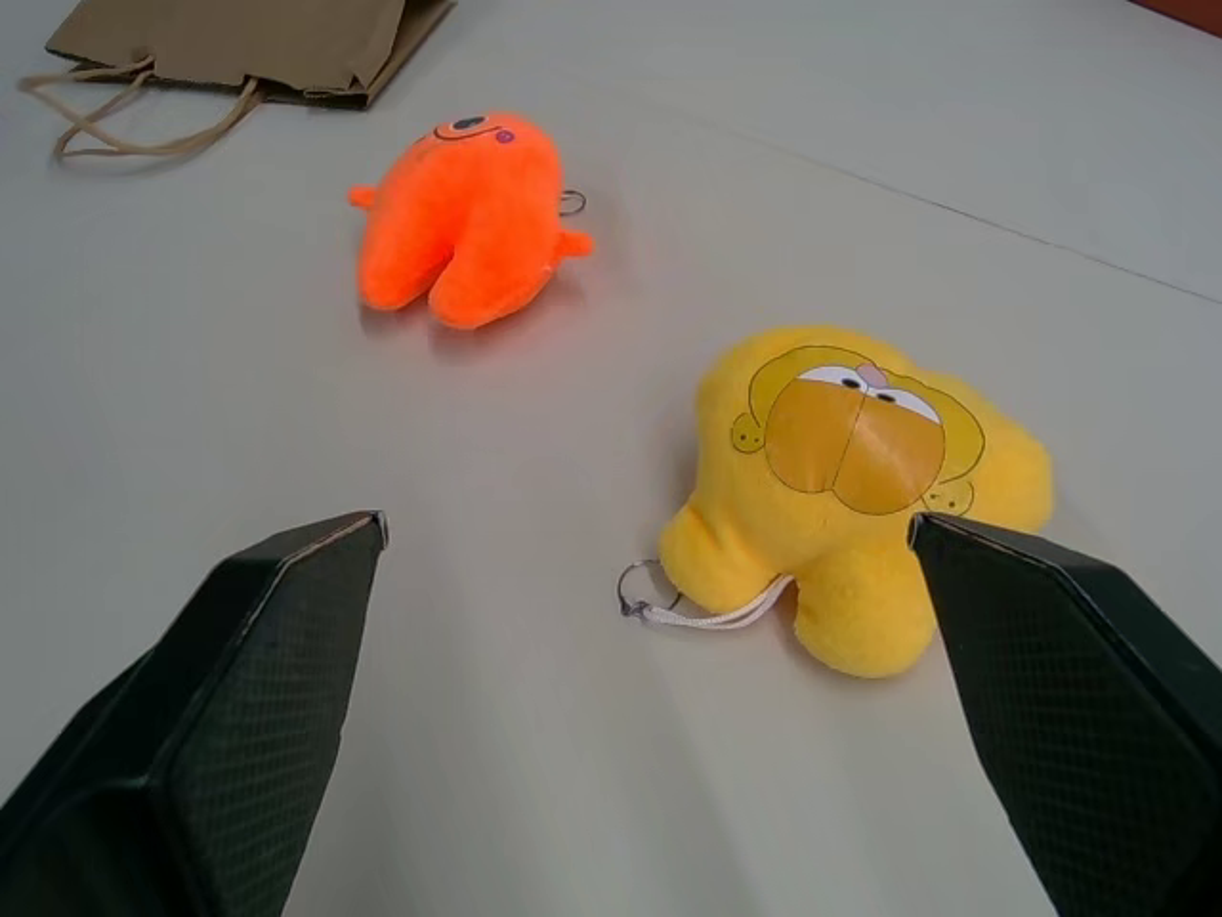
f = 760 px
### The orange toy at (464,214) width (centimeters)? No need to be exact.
8cm

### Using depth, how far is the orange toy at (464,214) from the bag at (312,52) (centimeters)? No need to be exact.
22cm

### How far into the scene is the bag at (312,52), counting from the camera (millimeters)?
415mm

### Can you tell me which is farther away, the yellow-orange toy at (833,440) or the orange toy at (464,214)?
the orange toy

